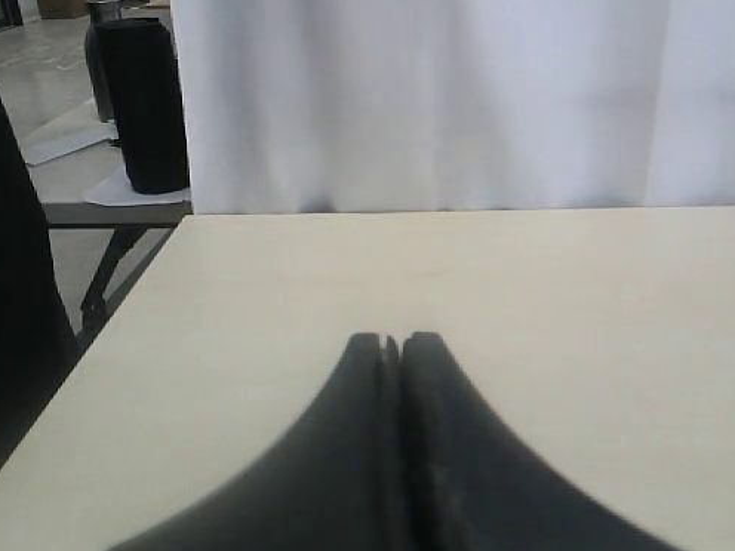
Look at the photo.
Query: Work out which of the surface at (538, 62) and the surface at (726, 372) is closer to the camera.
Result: the surface at (726, 372)
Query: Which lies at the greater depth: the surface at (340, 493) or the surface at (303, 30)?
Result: the surface at (303, 30)
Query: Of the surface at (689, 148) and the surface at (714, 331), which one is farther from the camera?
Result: the surface at (689, 148)
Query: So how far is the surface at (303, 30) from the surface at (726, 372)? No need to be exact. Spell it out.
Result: sixteen inches
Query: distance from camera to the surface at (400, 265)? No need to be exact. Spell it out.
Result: twenty-four inches
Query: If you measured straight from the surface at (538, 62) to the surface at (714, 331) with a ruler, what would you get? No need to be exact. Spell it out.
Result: ten inches
